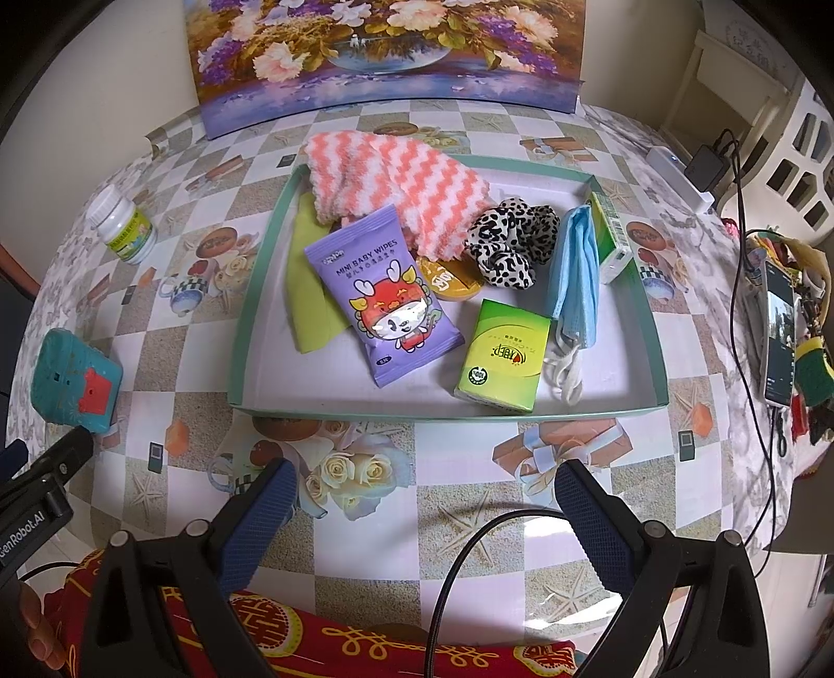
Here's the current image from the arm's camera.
Would turning the camera left swing it toward or away from the blue face mask?
Answer: away from
Which side of centre would the blue face mask appear on in a copy of this photo wrongly mirrored left-to-right twice, left or right?
Answer: right
